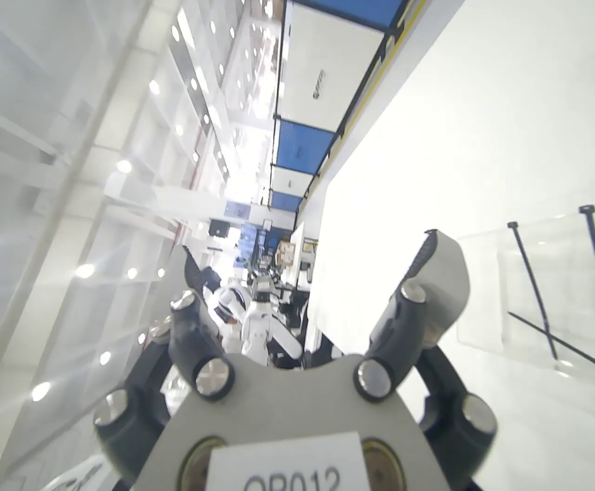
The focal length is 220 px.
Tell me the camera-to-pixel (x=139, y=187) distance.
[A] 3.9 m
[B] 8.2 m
[A]
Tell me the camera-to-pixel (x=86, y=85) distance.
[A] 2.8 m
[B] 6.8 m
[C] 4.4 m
[A]
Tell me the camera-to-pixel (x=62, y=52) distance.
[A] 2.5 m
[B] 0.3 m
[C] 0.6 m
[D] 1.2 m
[A]
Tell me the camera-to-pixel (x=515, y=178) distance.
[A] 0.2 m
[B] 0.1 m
[A]
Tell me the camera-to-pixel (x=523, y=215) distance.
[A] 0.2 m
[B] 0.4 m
[A]
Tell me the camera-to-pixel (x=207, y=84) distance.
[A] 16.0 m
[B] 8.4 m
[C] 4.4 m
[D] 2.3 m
[C]
